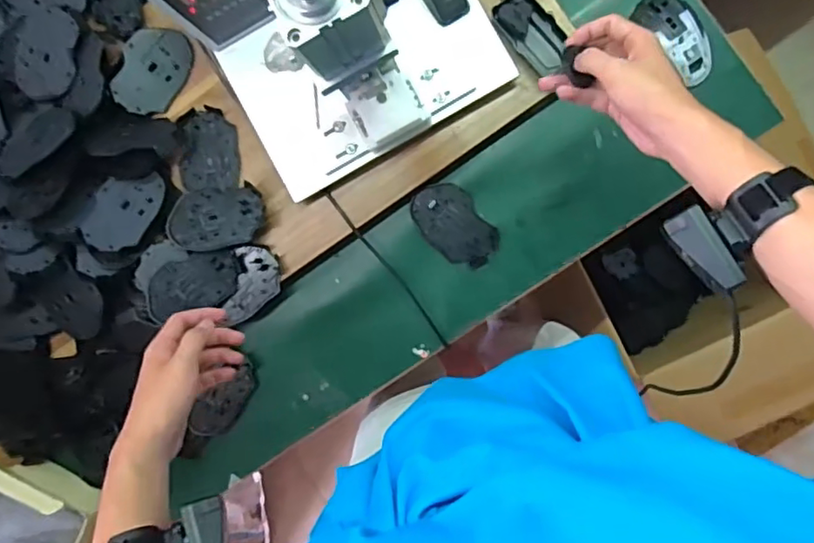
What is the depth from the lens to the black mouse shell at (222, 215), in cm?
72.9
